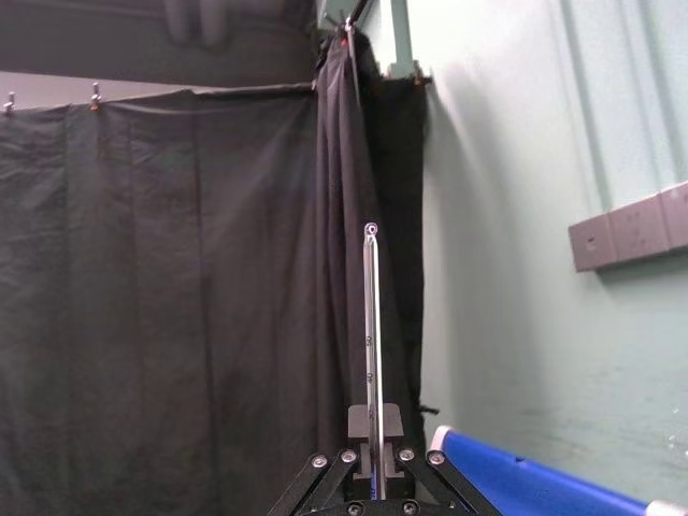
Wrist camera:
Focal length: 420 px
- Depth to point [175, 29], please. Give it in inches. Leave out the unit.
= 108.7
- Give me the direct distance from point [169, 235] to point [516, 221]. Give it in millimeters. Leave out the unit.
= 929
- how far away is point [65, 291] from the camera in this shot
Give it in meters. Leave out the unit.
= 1.174
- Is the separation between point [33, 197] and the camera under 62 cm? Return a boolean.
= False
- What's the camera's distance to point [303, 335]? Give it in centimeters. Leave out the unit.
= 115.7
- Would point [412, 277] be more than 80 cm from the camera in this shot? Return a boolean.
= True
